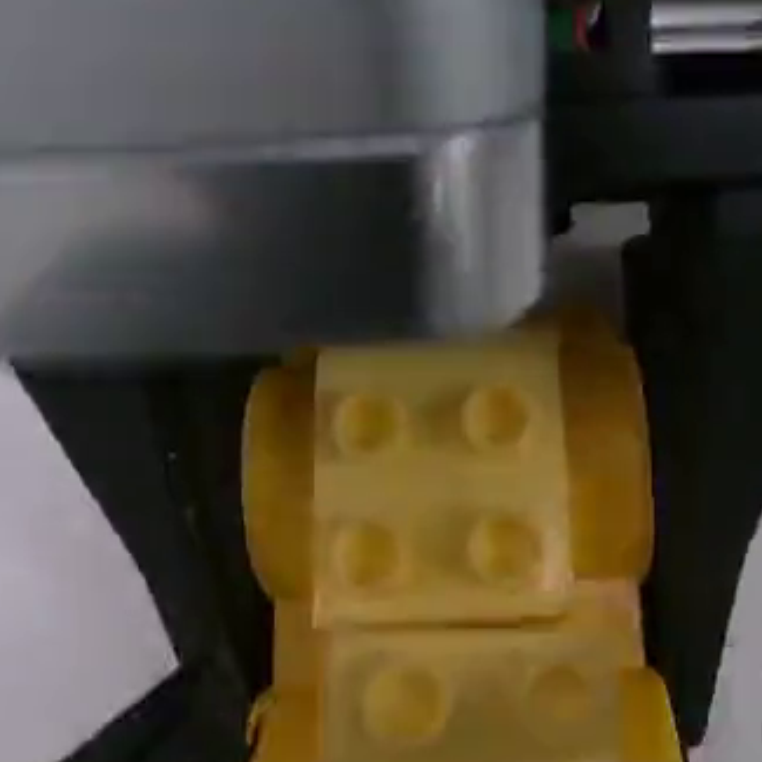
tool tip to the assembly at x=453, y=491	2 cm
